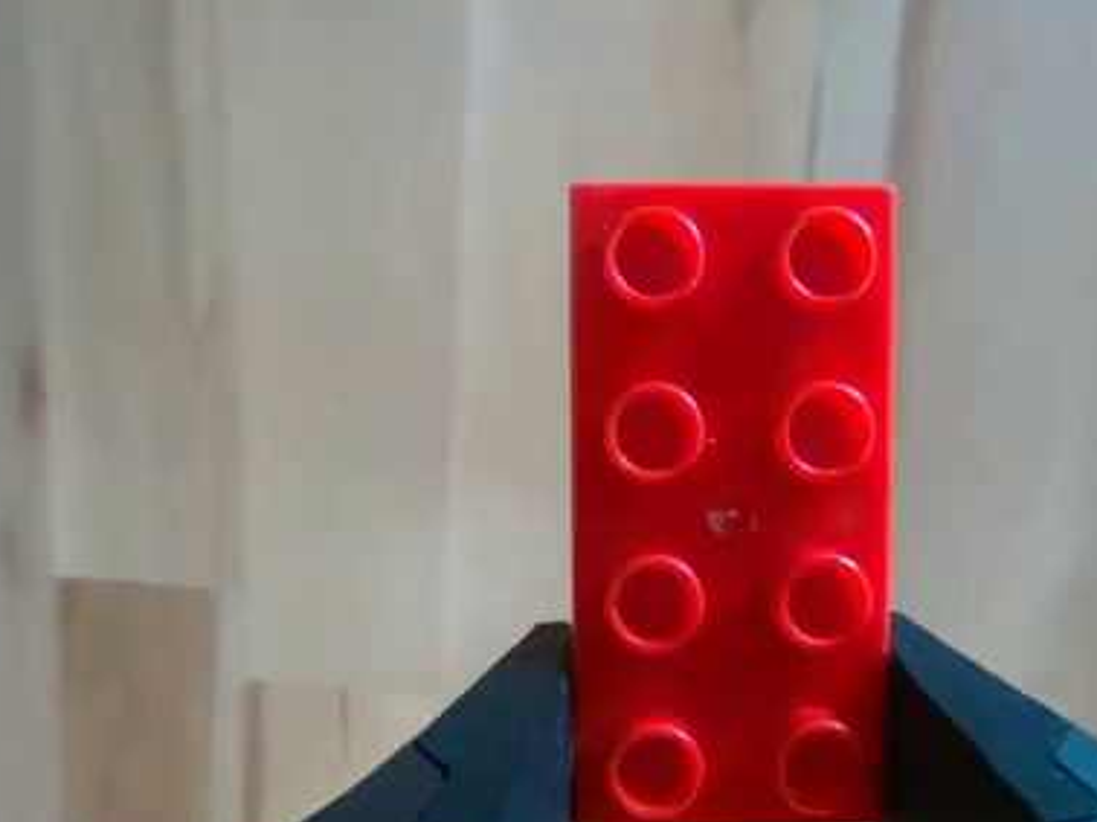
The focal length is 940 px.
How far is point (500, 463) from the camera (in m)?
0.211
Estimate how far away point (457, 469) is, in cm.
21.1
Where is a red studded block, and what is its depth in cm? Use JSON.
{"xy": [729, 274], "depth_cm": 8.8}
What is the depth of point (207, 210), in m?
0.200
